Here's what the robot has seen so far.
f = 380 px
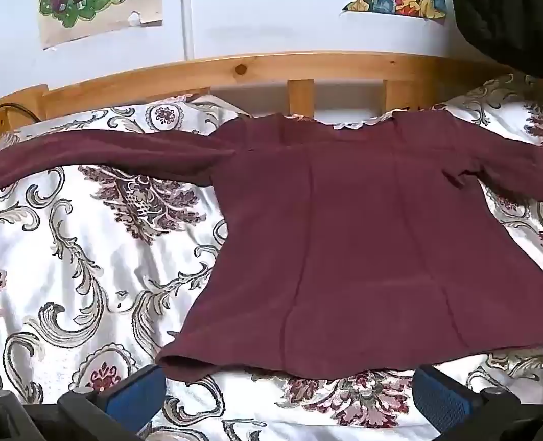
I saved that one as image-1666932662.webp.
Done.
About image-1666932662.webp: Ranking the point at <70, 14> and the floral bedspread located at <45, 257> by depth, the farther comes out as the point at <70, 14>.
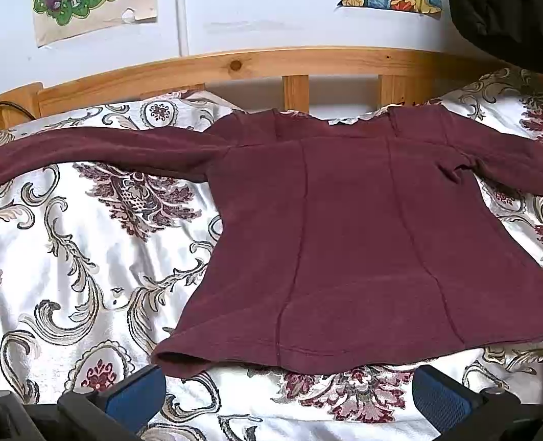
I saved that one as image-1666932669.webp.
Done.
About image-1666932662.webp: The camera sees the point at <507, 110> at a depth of 22.0 in.
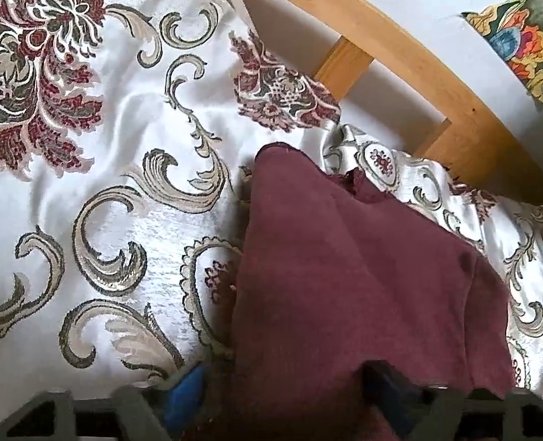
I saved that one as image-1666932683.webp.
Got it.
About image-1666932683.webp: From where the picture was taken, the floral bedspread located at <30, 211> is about 6.7 in away.
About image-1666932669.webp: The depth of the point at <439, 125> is 22.6 in.
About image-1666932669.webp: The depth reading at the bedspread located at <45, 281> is 12.2 in.
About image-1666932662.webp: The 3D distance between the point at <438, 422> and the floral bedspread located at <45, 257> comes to 14.5 in.
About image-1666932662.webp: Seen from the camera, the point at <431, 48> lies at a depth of 28.4 in.
